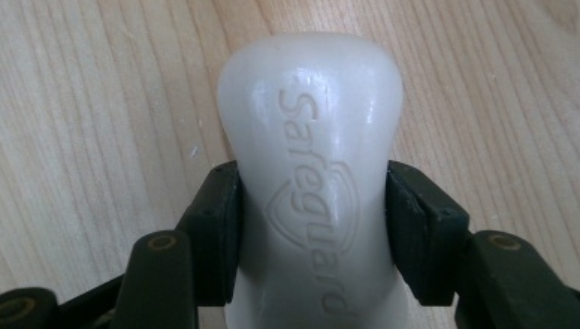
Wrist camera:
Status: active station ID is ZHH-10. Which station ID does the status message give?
The station ID is ZHH-10.

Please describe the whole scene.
A white soap bar with a narrowed middle and the word Safeguard pressed into it is seen from above, over a pale wood-grain surface. Black gripper fingers are on either side of the bar, reaching in from the bottom of the view.

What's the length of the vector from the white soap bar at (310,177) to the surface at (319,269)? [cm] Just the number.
2.3

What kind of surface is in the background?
A light wood-grain surface

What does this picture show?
A white bar of Safeguard soap sits between the two black fingers of a gripper.

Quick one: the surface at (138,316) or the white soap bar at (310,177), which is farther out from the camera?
white soap bar at (310,177)

